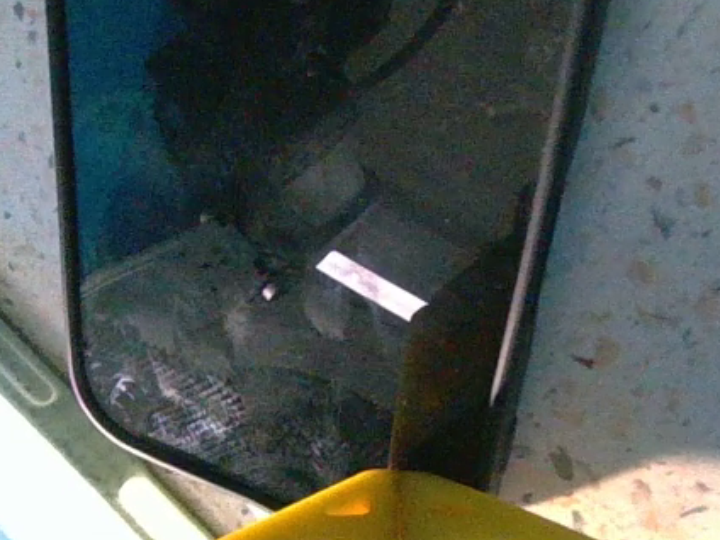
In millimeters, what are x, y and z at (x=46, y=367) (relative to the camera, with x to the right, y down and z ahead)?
(-59, 18, 129)

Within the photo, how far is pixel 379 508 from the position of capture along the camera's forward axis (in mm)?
79

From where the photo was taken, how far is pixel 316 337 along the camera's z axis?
99 mm

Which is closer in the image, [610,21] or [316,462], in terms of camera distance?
[610,21]

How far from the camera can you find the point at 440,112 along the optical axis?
0.080 metres

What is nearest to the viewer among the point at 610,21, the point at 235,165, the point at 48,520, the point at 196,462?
the point at 610,21

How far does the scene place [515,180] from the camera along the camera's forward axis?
0.079 meters

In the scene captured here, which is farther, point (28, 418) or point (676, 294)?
point (28, 418)

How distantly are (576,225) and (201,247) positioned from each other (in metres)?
0.055

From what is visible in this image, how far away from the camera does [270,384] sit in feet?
0.342

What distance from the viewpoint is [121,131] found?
0.101 meters

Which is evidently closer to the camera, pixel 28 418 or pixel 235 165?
pixel 235 165

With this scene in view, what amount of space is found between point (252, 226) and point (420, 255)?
0.026 meters

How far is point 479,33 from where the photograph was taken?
7.5 centimetres

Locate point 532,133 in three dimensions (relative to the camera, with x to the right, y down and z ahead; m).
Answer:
(0.020, -0.016, 0.076)

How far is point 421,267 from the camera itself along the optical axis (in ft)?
0.290

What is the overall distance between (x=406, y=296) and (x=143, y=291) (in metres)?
0.045

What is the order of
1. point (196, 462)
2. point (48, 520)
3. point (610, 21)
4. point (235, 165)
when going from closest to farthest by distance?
point (610, 21)
point (235, 165)
point (196, 462)
point (48, 520)

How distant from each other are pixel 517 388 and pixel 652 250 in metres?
0.025

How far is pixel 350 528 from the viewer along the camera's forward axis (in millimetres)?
74

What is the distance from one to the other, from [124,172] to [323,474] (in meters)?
0.056

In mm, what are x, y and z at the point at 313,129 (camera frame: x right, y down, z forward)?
(-6, -19, 88)

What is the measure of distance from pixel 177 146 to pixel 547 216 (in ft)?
0.176
